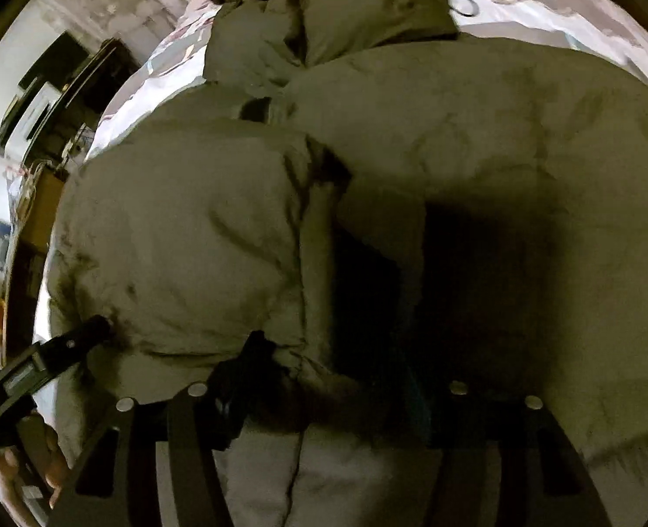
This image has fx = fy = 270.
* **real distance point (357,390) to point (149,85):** 67 centimeters
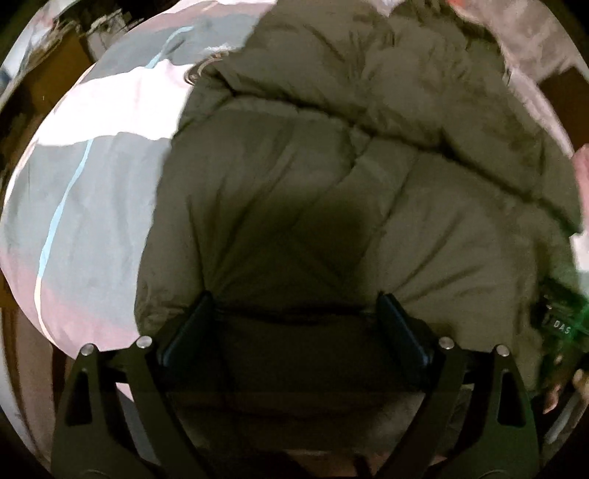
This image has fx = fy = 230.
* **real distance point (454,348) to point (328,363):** 6 centimeters
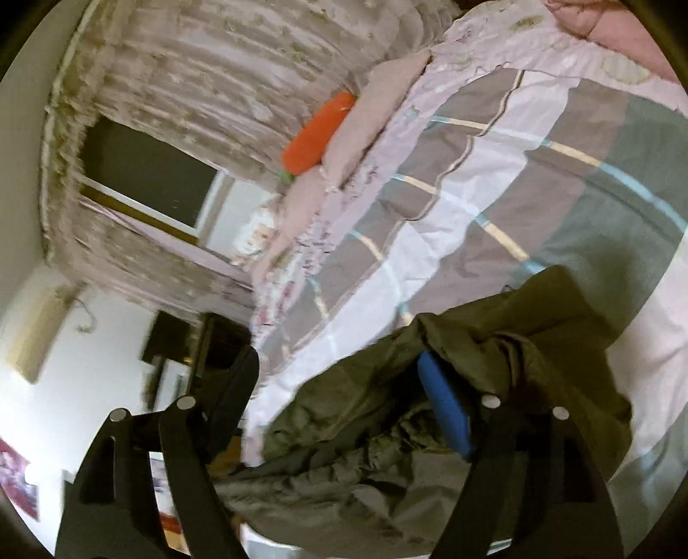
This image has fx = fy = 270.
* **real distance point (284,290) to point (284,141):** 77 centimeters
